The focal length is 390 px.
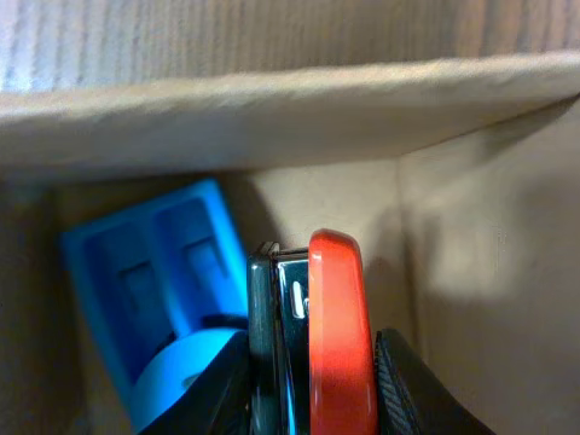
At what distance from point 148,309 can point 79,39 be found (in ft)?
0.330

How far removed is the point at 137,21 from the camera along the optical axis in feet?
0.487

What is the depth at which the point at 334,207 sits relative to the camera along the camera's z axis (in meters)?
0.158

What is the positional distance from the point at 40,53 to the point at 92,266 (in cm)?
8.0

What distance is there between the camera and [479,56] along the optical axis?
0.526 feet

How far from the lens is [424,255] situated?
15.2 centimetres

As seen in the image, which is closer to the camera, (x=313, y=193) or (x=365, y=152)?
(x=365, y=152)

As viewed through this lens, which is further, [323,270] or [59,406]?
[59,406]

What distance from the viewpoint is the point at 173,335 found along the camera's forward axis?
13.8 centimetres

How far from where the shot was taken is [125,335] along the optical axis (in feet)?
0.447

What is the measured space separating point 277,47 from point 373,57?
3.9 centimetres

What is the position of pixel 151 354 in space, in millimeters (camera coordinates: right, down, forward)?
(-47, 47, 137)

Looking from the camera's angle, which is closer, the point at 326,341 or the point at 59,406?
the point at 326,341

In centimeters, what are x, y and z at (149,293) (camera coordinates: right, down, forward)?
(-4.8, 2.6, 13.8)

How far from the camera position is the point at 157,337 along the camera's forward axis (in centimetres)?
13.8

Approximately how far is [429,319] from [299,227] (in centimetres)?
6.4

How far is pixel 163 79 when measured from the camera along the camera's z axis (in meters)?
0.150

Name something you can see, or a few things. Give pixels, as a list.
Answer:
- container [300, 109]
